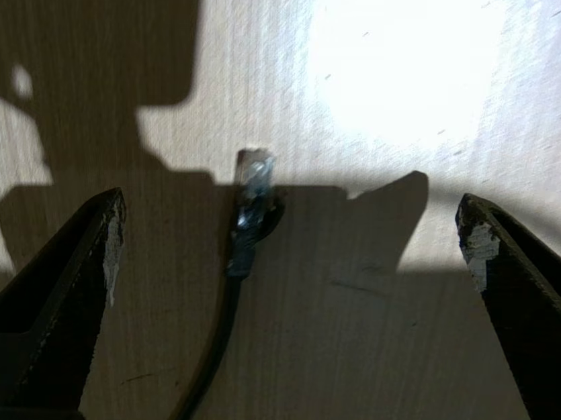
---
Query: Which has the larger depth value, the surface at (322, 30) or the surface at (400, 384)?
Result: the surface at (400, 384)
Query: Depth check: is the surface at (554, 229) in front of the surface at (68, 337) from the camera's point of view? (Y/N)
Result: N
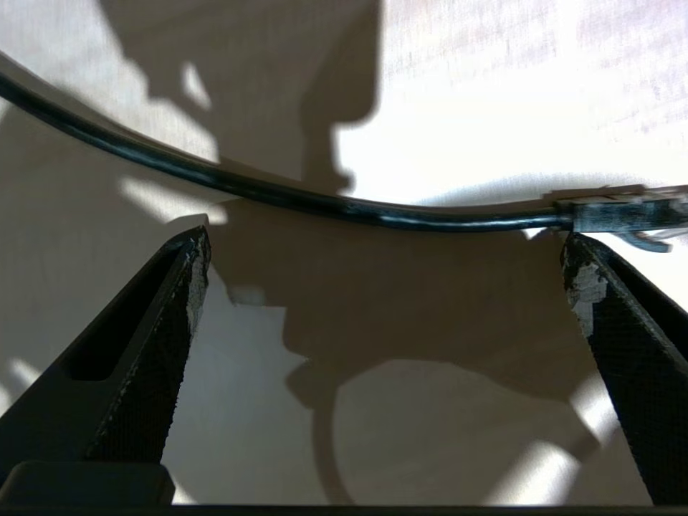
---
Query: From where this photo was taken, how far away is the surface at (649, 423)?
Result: 8 cm
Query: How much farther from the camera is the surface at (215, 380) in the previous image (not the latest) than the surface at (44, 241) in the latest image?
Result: 4 cm
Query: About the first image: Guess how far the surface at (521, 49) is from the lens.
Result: 14 cm
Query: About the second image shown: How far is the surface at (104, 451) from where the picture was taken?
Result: 6 cm
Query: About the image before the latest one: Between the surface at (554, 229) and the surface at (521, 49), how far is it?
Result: 7 cm
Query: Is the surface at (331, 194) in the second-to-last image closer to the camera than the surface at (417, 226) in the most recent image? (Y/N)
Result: N
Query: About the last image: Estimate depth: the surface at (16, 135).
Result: 14 cm
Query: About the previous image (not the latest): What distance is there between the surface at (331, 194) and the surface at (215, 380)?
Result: 10 cm
